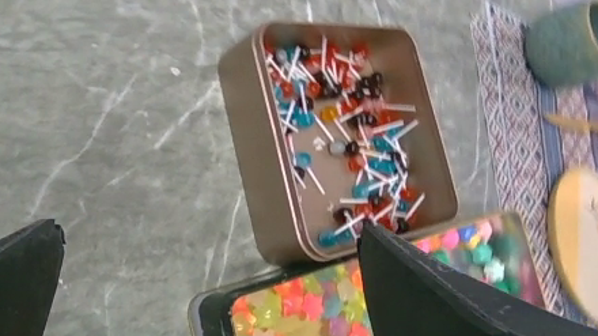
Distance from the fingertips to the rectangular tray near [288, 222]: 24.0 centimetres.
